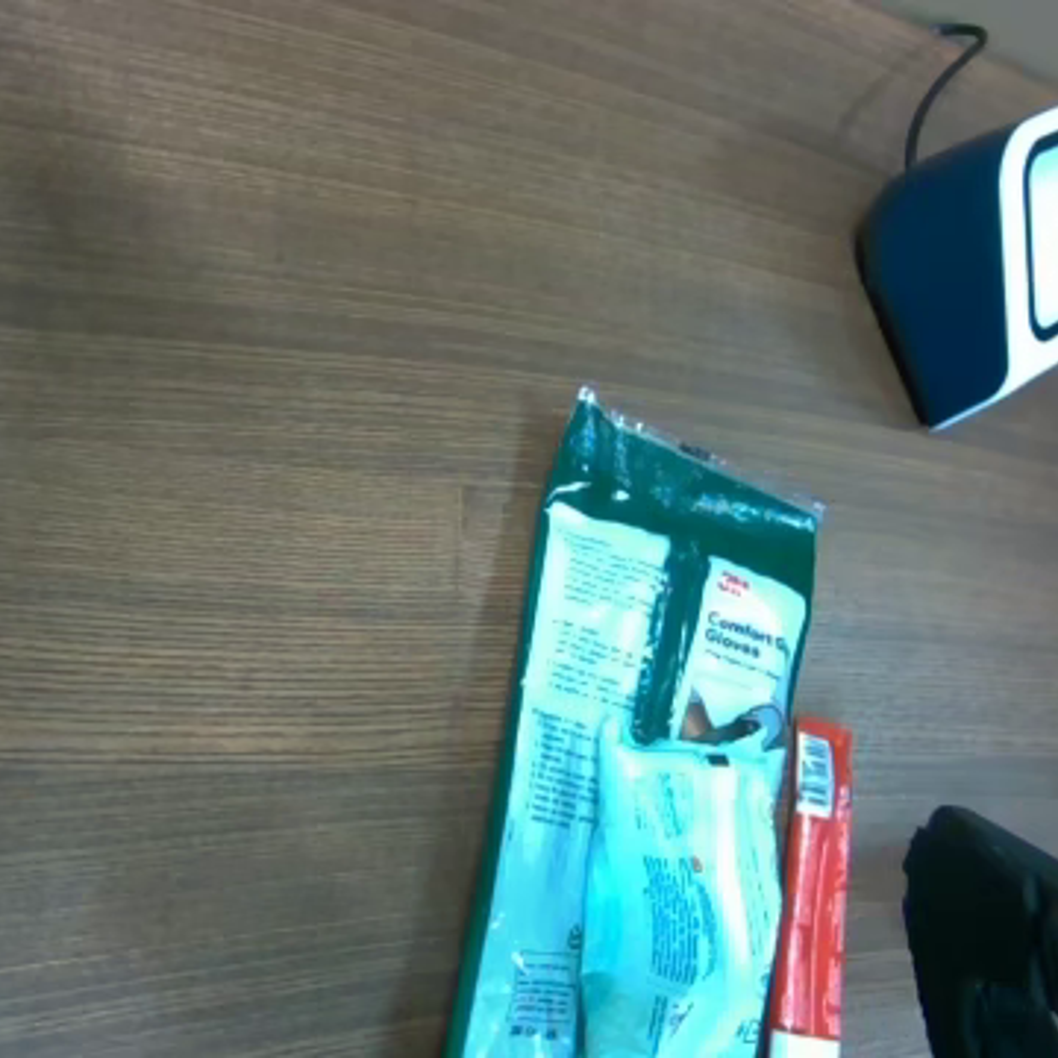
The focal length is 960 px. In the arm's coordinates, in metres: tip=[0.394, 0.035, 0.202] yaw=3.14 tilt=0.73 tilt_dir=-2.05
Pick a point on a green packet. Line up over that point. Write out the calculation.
Green packet: at (677, 548)
Going straight down, the gripper lands at: (139, 756)
Error right in the image ≈ 0.196 m
Error up in the image ≈ 0.078 m
Image right, in the arm's axes = (cos(yaw), sin(yaw)) = (cos(3.14), sin(3.14)) = (-1.000, 0.002)
Image up, in the arm's axes = (-sin(yaw), cos(yaw)) = (-0.002, -1.000)
Move = error right × image right + error up × image up = 0.196 × (-1.000, 0.002) + 0.078 × (-0.002, -1.000) = (-0.196, -0.078) m
New position = tip + move = (0.394, 0.035) + (-0.196, -0.078) = (0.198, -0.043) m
Length of the move = √((-0.196)² + (-0.078)²) = 0.211 m
Lined up before moving (within 0.02 m)? 0.211 ≥ 0.02, so no
